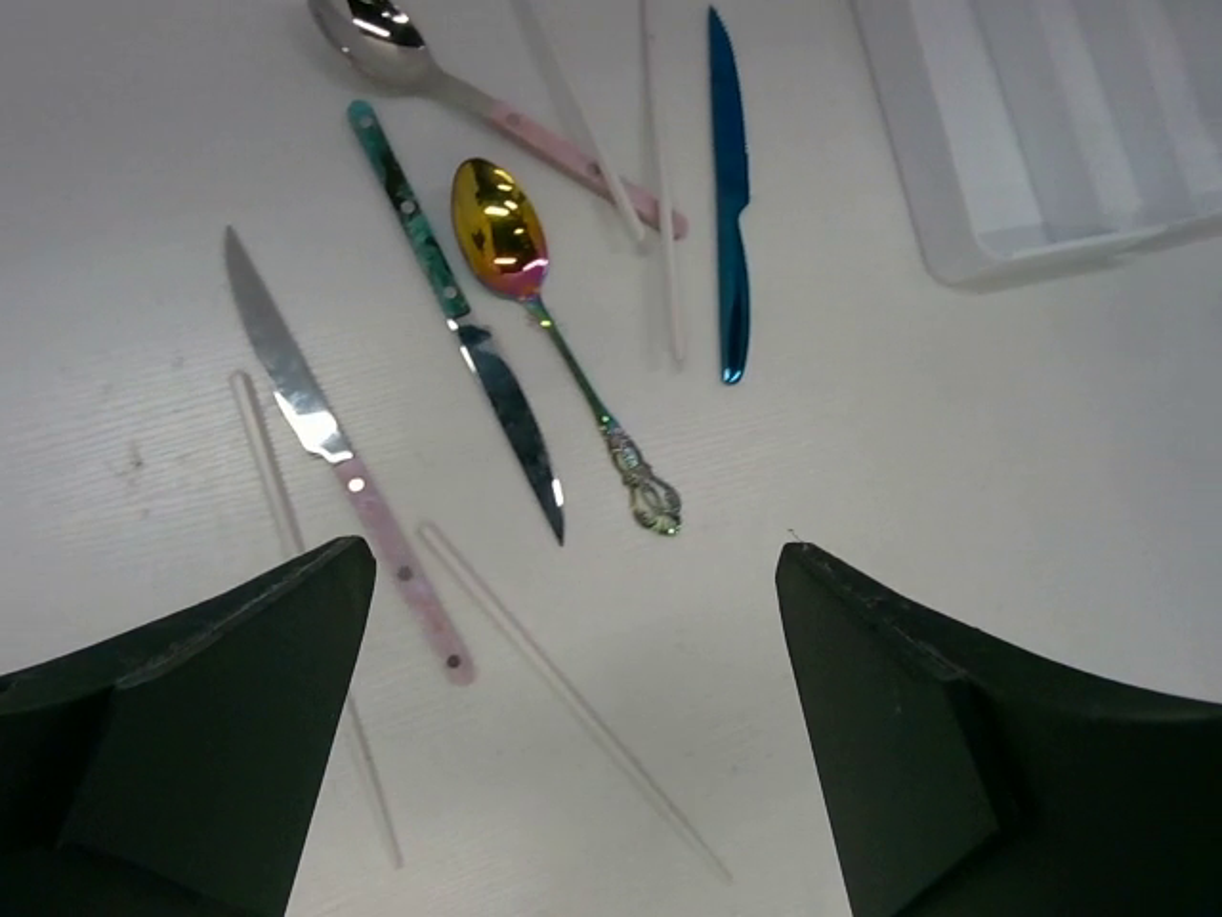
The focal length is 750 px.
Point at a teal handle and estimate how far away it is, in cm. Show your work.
Pixel: (367, 128)
Edge pixels: (354, 102), (461, 317)
Span in pixels = sqrt((461 - 354)^2 + (317 - 102)^2) = 240 px
Real span ≈ 11.6 cm
Distance from the camera = focal length * real span / span in pixels = 750 * 11.6 / 240 = 36.2 cm
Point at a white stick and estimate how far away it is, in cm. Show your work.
Pixel: (434, 539)
Edge pixels: (421, 524), (729, 882)
Span in pixels = sqrt((729 - 421)^2 + (882 - 524)^2) = 472 px
Real span ≈ 23.1 cm
Distance from the camera = focal length * real span / span in pixels = 750 * 23.1 / 472 = 36.7 cm
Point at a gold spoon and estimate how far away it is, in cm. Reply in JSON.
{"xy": [499, 228], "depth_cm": 34.5}
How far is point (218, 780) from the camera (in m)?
0.09
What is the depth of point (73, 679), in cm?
7.7
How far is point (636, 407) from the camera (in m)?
0.38
